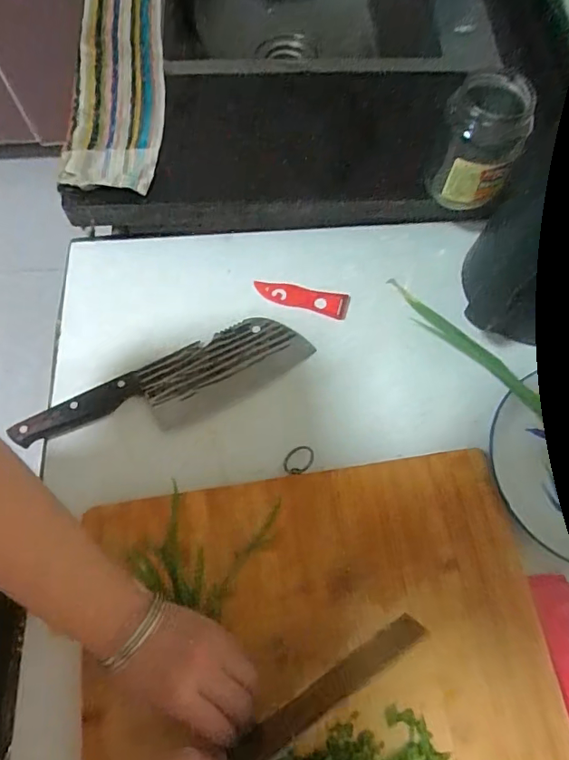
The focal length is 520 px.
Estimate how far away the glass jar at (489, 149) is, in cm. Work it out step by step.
Edge pixels: (499, 71), (469, 210)
Actual span ~ 13.9 cm
Apparent span = sqrt((499 - 469)**2 + (210 - 71)**2) = 142 px
Depth = focal length * actual span / apparent span = 520 * 13.9 / 142 = 50.9 cm
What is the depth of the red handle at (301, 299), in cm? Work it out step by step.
Edge pixels: (254, 288), (349, 305)
Actual span ~ 10.6 cm
Apparent span = sqrt((349 - 254)**2 + (305 - 288)**2) = 97 px
Depth = focal length * actual span / apparent span = 520 * 10.6 / 97 = 56.8 cm
